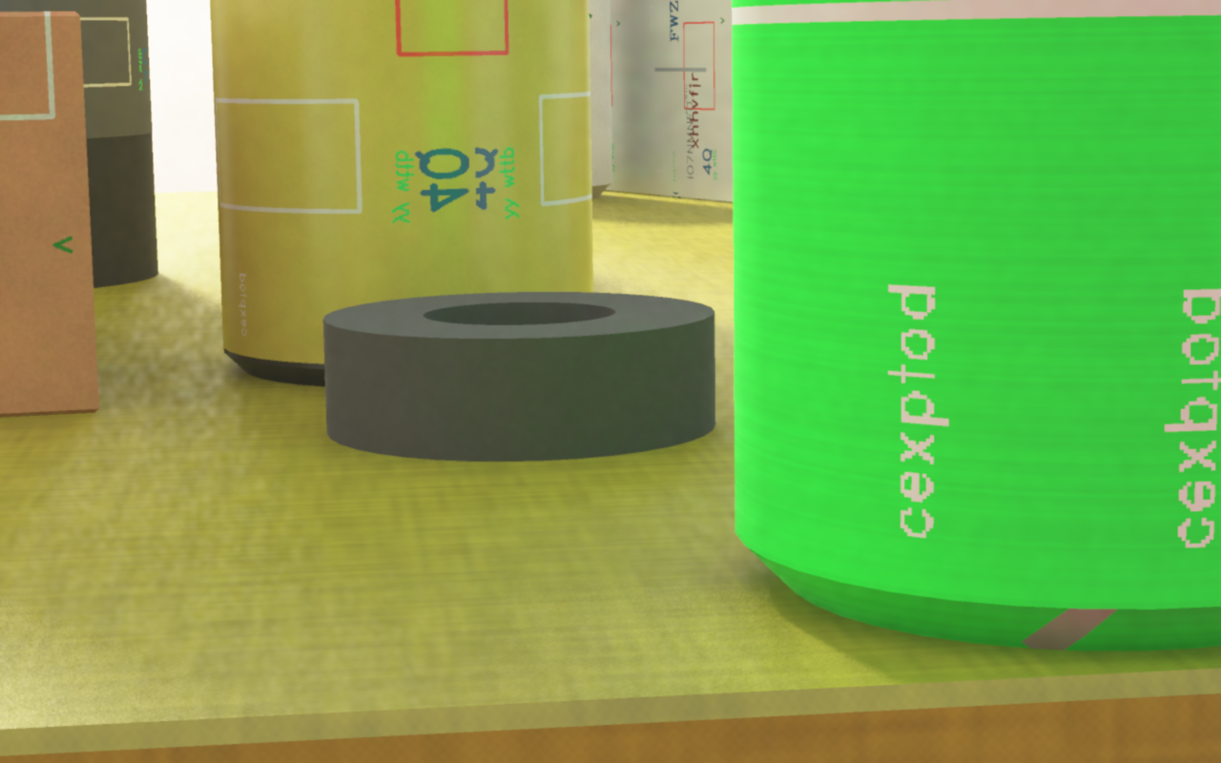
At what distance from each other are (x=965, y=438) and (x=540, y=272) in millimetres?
204

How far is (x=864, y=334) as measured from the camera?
23.4cm

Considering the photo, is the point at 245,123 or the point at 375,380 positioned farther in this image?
the point at 245,123

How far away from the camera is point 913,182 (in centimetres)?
22.8

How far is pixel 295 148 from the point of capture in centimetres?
41.4

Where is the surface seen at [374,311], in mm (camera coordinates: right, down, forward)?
(-40, -12, 380)

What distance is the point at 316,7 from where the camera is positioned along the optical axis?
408 mm

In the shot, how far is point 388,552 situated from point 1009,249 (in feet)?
0.318

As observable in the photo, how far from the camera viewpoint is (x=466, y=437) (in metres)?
0.345

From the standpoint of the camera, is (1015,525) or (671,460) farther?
(671,460)

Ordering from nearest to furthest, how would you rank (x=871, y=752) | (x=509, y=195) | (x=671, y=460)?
1. (x=871, y=752)
2. (x=671, y=460)
3. (x=509, y=195)

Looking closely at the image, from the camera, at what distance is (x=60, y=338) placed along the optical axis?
15.48 inches

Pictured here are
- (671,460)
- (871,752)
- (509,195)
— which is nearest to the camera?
(871,752)

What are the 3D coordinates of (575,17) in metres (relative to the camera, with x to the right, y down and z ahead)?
(-0.007, -0.069, 0.430)

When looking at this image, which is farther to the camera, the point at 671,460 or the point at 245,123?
the point at 245,123

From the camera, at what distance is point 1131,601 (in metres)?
0.227

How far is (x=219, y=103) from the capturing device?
430 mm

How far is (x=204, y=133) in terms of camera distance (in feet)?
9.841

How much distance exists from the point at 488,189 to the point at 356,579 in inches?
6.19

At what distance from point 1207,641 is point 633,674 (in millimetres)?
60

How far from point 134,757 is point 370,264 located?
209mm

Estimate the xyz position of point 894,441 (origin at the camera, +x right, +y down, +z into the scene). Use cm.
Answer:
(2.9, 0.6, 23.3)

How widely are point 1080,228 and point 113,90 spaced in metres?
0.427
